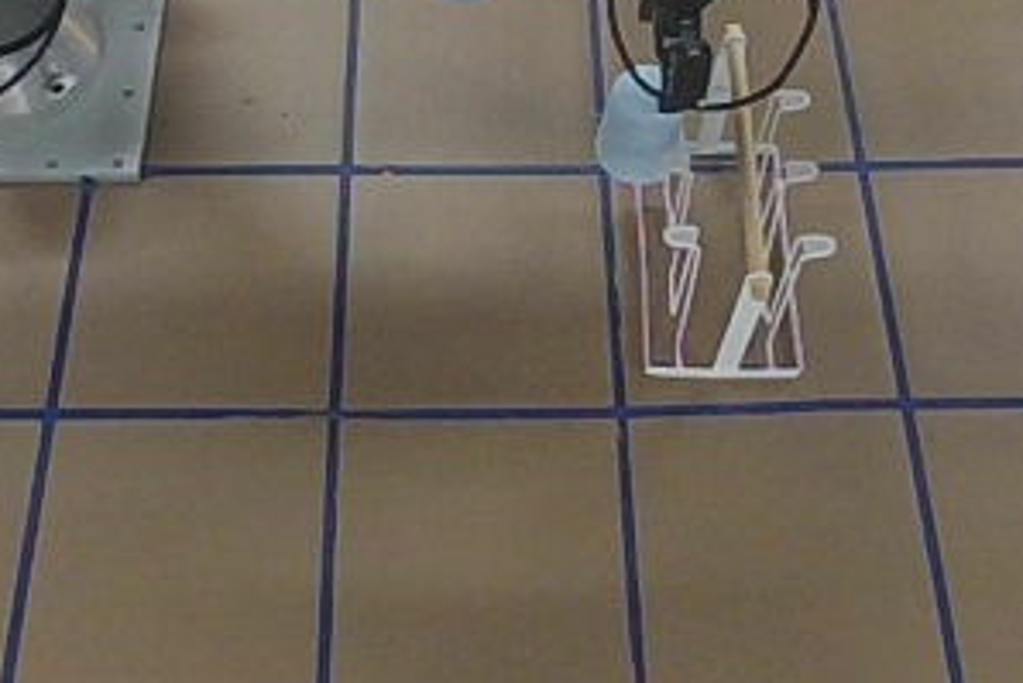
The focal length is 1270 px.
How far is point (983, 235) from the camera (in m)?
1.146
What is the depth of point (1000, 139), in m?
1.194
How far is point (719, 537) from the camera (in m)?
1.009
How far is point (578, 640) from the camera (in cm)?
97.3
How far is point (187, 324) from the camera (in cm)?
110.9
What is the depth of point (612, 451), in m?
1.047
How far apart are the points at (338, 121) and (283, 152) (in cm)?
6.2
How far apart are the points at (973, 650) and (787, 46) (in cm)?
58.5
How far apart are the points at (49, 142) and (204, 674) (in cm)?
51.3
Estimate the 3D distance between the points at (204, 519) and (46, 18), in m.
0.464
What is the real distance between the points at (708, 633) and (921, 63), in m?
0.600
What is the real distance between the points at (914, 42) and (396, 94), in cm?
51.5
